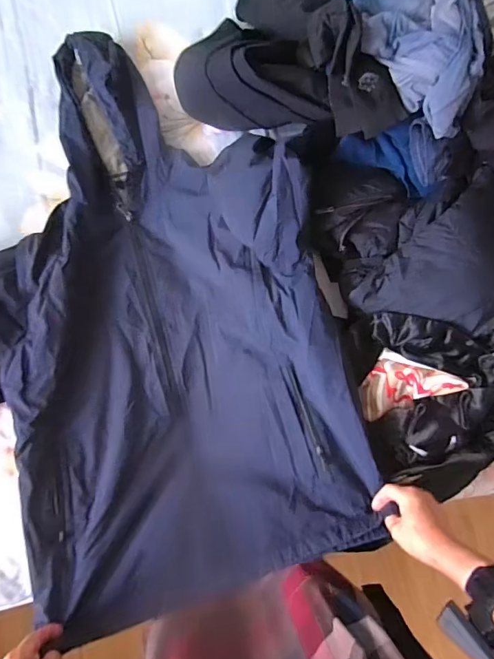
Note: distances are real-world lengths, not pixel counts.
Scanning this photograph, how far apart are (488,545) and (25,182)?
56.06 inches

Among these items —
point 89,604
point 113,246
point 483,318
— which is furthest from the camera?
point 113,246

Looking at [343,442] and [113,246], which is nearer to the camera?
[343,442]

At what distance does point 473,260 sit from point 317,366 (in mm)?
284

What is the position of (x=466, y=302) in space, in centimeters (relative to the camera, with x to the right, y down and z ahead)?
(33.0, -4.1, 61.1)

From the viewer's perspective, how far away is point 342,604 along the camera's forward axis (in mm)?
560

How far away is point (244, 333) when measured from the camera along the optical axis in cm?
65.3

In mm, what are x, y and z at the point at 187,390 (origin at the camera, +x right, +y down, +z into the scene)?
(-93, 94, 663)

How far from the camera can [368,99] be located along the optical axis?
57.7 cm

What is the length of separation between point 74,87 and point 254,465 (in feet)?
2.264

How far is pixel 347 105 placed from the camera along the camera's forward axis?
1.886ft

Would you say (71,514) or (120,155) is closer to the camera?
(71,514)

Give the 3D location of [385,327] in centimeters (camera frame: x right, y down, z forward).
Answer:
(21.6, -0.4, 63.9)

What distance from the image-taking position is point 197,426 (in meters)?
0.651

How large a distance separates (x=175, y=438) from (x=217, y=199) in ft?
1.213

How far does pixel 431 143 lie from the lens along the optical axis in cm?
61.0

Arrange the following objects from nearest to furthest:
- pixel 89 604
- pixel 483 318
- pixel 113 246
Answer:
pixel 89 604, pixel 483 318, pixel 113 246

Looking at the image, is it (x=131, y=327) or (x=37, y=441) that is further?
(x=131, y=327)

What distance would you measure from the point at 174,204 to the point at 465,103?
1.562 ft

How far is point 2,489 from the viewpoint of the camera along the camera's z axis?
66.4 centimetres

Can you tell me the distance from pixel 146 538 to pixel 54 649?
147 mm

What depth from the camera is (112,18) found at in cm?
74.3

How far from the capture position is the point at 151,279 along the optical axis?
679mm
